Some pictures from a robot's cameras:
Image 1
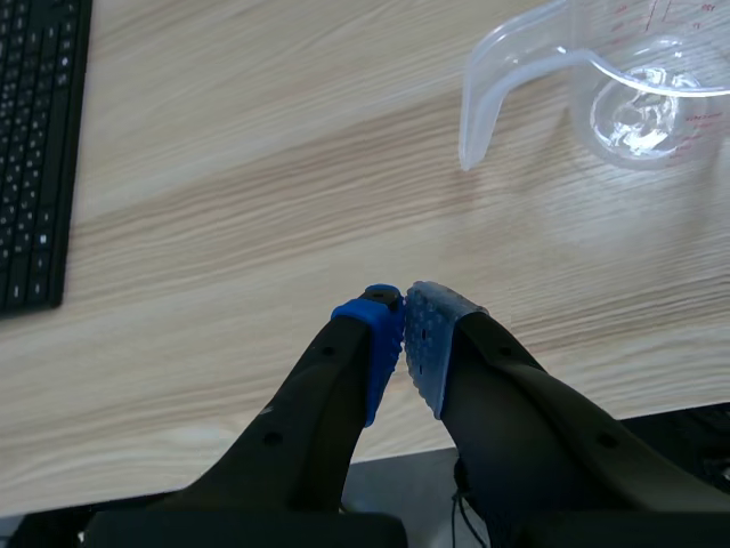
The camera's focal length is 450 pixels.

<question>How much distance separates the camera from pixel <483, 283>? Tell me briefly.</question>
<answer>It's about 23.9 cm away.</answer>
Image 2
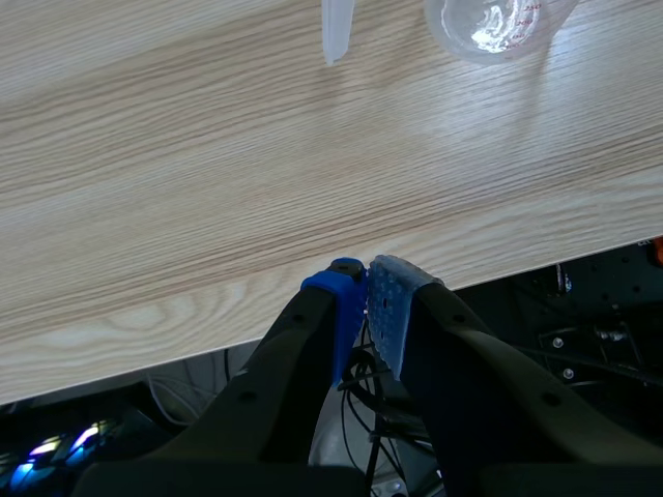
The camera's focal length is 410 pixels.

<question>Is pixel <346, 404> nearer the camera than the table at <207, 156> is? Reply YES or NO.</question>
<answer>NO</answer>
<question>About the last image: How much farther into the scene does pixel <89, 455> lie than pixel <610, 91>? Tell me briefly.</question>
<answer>Just about 67.9 cm.</answer>
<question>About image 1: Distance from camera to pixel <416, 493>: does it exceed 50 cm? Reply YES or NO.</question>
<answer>YES</answer>
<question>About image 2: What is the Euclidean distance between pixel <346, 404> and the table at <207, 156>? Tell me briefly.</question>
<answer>I'd say 74.3 cm.</answer>
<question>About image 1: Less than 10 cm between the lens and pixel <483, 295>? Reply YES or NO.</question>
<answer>NO</answer>
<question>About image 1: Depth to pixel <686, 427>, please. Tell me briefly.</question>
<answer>Roughly 37.0 cm.</answer>
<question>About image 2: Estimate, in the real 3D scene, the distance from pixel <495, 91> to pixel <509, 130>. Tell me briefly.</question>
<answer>Close to 2.4 cm.</answer>
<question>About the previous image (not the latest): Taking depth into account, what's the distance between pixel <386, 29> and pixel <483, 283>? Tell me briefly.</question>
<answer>That's roughly 18.9 cm.</answer>
